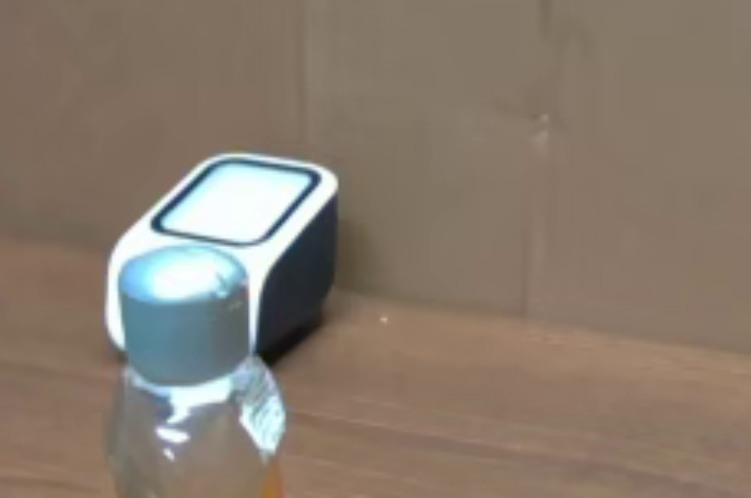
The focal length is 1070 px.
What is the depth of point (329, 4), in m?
0.620
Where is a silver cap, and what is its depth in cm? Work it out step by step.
Pixel: (182, 283)
Edges: (180, 246), (189, 380)
Apparent size = sqrt((189 - 180)^2 + (380 - 246)^2) = 134 px
True size ≈ 3.3 cm
Distance = focal length * true size / apparent size = 1070 * 3.3 / 134 = 26.4 cm
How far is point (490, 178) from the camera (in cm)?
63.3
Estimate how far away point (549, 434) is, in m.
0.530
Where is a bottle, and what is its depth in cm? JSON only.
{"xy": [198, 424], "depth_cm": 26.3}
